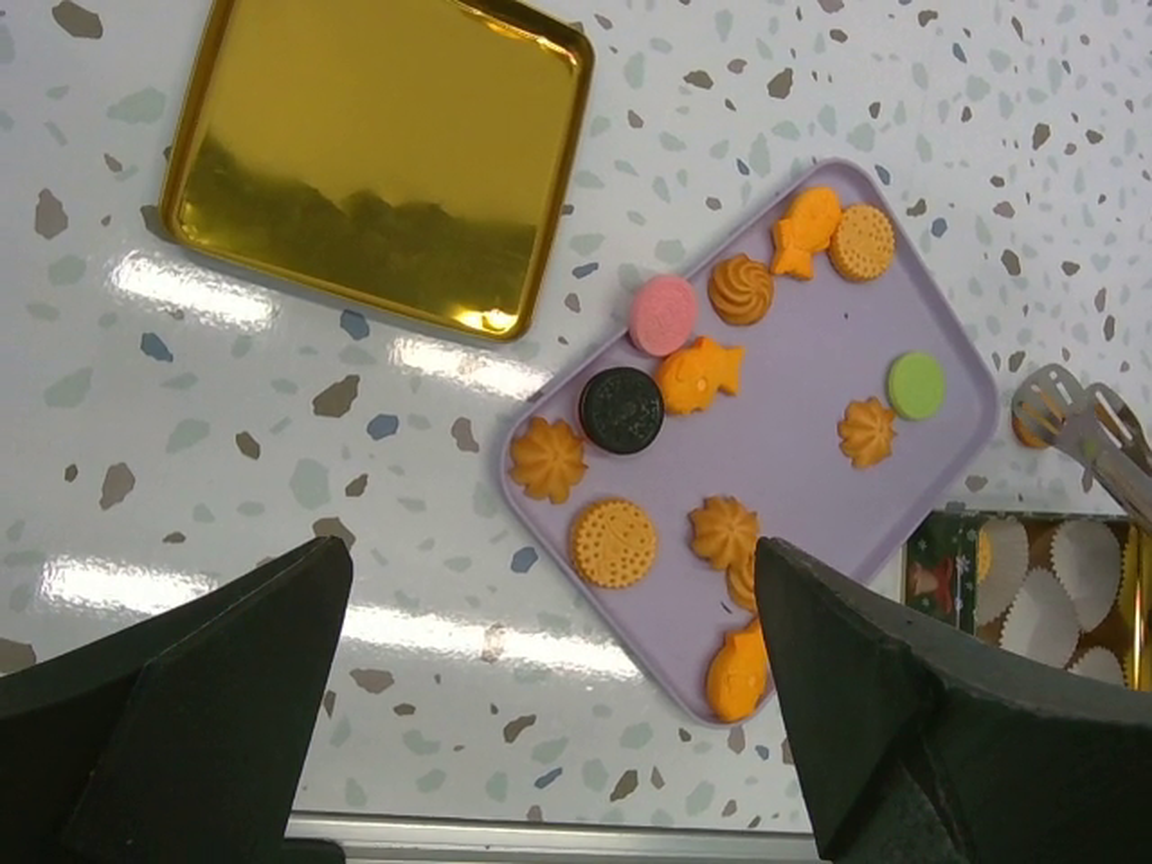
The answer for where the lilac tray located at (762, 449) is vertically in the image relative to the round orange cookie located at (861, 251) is down.
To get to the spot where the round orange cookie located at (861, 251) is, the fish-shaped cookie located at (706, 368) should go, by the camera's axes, 10.4 cm to the right, 7.7 cm up and 4.5 cm forward.
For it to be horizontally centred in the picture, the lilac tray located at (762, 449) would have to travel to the left.
